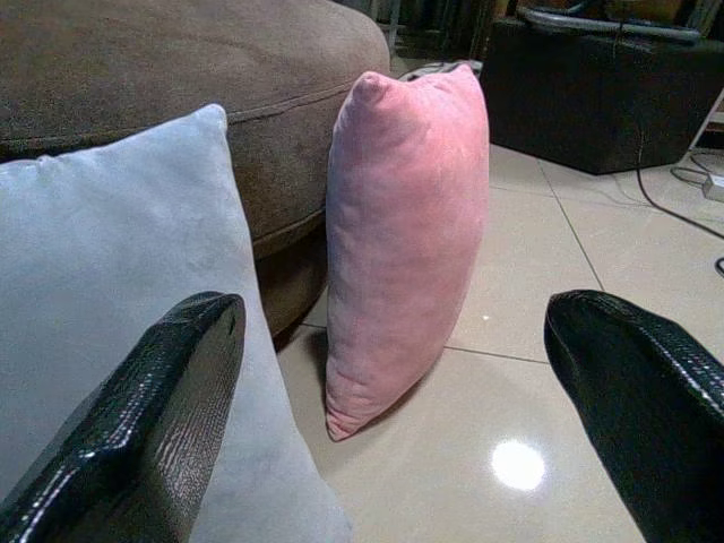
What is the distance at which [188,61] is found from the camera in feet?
1.088

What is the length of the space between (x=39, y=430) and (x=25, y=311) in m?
0.053

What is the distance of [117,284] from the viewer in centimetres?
22.5

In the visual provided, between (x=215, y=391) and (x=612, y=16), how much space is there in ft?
4.740

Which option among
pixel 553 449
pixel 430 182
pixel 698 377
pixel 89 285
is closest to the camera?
pixel 698 377

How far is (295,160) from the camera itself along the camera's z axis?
425 millimetres

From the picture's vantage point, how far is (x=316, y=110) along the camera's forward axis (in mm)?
420

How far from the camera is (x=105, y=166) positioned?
9.35 inches

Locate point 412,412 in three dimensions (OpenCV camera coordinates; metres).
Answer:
(0.064, 0.183, 0.581)

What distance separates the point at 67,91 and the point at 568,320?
1.027 ft

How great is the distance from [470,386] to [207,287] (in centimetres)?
46.0

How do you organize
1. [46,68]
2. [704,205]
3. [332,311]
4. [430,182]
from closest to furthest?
1. [46,68]
2. [430,182]
3. [332,311]
4. [704,205]

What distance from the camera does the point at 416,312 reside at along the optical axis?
468 millimetres

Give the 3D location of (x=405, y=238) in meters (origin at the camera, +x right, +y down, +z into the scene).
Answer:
(0.039, -0.026, 0.416)

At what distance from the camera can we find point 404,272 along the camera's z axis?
0.434 m

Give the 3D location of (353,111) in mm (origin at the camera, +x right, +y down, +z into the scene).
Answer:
(-6, -123, 365)

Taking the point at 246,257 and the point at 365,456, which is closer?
the point at 246,257

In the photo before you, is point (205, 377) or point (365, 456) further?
point (365, 456)

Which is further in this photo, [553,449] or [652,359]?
[553,449]

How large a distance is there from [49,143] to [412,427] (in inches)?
18.40

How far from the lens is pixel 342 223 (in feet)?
1.407

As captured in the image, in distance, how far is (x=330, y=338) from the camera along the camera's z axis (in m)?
0.510

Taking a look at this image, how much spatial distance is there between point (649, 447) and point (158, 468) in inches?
2.87
